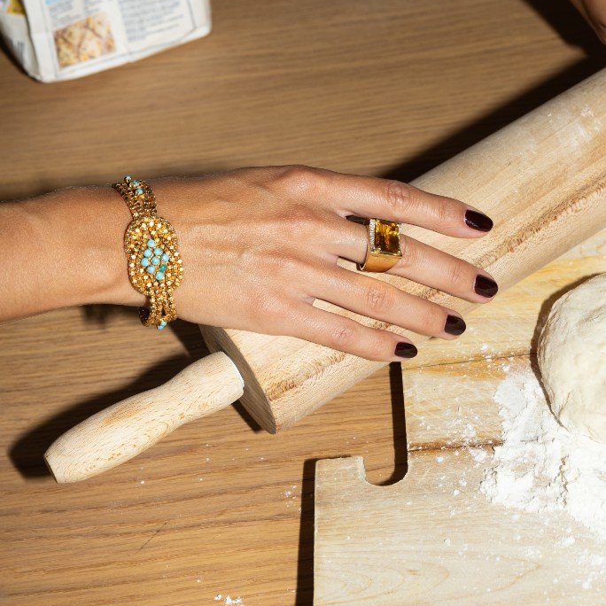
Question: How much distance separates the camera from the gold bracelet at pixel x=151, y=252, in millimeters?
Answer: 698

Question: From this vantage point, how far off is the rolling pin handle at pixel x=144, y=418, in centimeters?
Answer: 69.3

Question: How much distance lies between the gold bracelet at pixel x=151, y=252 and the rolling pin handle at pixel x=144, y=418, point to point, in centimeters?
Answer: 7.4

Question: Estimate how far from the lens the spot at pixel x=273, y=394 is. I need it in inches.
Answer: 27.8

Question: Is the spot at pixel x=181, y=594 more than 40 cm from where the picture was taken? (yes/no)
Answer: Yes.

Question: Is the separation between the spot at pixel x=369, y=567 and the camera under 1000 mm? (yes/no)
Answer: Yes.

